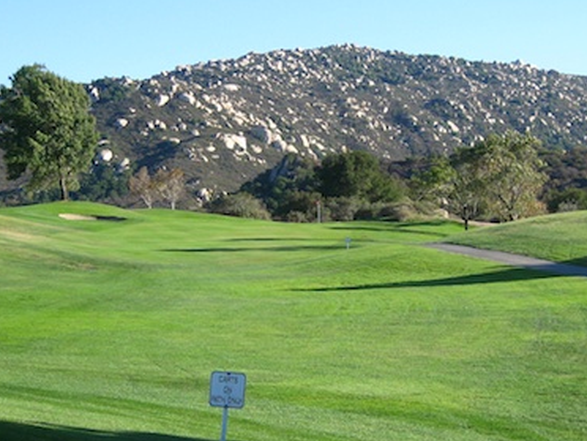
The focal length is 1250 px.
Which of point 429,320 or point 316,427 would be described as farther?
point 429,320

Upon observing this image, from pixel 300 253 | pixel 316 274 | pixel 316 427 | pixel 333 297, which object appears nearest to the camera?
pixel 316 427

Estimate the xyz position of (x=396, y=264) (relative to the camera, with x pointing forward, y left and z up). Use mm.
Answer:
(58445, -4839, -2066)

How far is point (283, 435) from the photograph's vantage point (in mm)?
17810

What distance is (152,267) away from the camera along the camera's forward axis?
2195 inches

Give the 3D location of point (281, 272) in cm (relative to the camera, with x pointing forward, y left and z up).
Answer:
(5627, 52, -234)

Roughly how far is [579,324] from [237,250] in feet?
108

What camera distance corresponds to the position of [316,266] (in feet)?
191

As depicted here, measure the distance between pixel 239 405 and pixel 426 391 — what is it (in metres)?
12.6

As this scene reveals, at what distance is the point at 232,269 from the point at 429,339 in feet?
74.3

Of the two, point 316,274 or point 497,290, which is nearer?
point 497,290

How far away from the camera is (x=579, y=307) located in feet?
135

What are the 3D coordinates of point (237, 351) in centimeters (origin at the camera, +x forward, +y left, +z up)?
(3162, 141, -330)

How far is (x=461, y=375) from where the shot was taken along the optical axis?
28.5m

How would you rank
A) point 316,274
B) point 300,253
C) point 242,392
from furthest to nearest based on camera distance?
1. point 300,253
2. point 316,274
3. point 242,392

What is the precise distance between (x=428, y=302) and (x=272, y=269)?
15627 mm

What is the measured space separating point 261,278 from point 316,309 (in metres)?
11.8

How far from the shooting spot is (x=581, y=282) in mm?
50194

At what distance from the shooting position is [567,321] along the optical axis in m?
38.1

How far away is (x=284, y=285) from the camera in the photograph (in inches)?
1995

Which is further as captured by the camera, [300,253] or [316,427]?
[300,253]

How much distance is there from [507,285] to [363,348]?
56.0ft

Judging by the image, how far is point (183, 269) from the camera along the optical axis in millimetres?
55665
